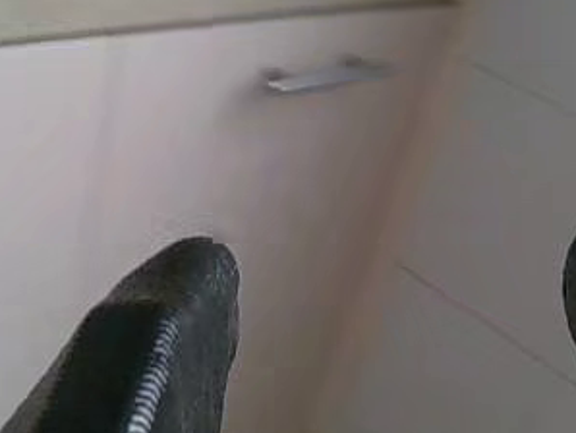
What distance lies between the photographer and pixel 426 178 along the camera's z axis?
0.810 meters

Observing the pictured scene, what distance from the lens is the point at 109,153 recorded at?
508 millimetres

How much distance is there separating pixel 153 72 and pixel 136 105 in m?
0.024

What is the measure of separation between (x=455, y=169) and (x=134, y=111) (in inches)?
15.31

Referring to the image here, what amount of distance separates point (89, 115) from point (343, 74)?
23.5cm

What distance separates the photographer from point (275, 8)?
545 mm

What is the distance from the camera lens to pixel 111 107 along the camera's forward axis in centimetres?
49.0

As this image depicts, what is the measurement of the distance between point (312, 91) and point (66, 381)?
0.578 meters

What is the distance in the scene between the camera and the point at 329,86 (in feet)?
2.040

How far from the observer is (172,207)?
1.899 feet

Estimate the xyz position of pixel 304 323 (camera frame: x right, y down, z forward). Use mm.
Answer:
(17, 112, 820)

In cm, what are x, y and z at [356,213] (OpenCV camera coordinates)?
(6.9, -0.2, 79.3)

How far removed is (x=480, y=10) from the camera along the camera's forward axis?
739 mm

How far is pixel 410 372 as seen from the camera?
87.0 centimetres

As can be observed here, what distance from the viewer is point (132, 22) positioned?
0.466 m

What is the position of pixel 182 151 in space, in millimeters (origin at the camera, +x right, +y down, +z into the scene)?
(-74, -45, 555)
